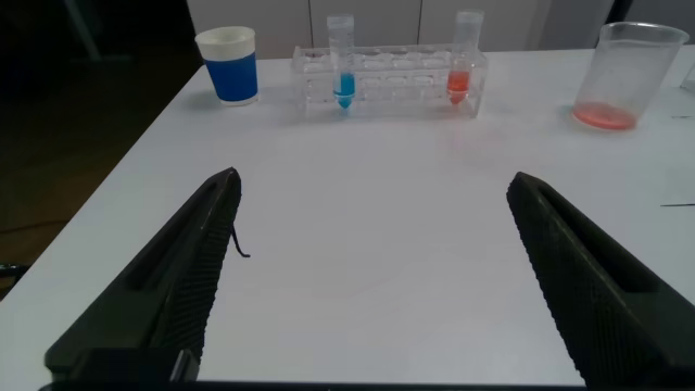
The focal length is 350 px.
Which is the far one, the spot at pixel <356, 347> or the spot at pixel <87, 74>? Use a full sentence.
Seen from the camera, of the spot at pixel <356, 347> and the spot at pixel <87, 74> the further one is the spot at pixel <87, 74>.
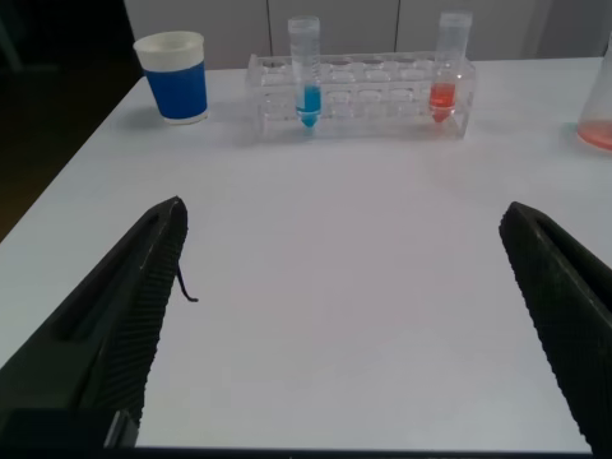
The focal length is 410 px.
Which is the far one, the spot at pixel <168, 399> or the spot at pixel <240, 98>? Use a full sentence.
Seen from the camera, of the spot at pixel <168, 399> and the spot at pixel <240, 98> the further one is the spot at pixel <240, 98>.
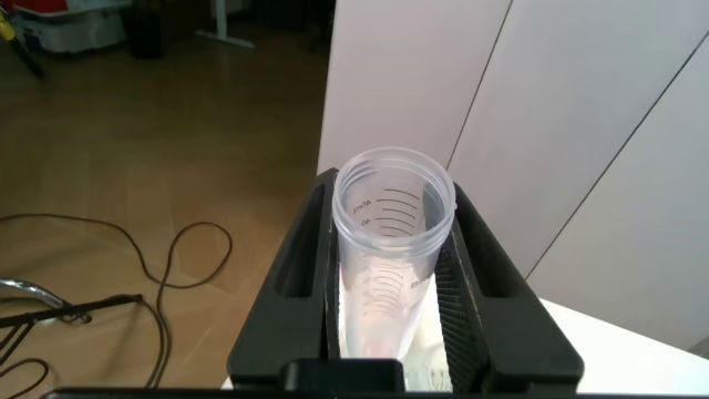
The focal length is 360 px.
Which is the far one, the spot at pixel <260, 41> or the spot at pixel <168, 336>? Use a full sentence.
Seen from the camera, of the spot at pixel <260, 41> and the spot at pixel <168, 336> the further one is the spot at pixel <260, 41>.
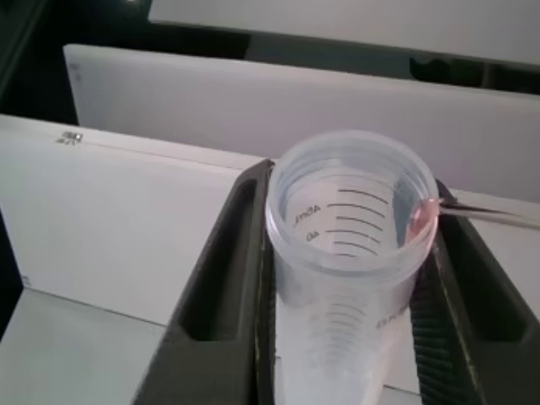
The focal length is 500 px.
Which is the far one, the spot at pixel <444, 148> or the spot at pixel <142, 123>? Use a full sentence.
Seen from the camera, of the spot at pixel <444, 148> and the spot at pixel <142, 123> the further one is the spot at pixel <142, 123>.
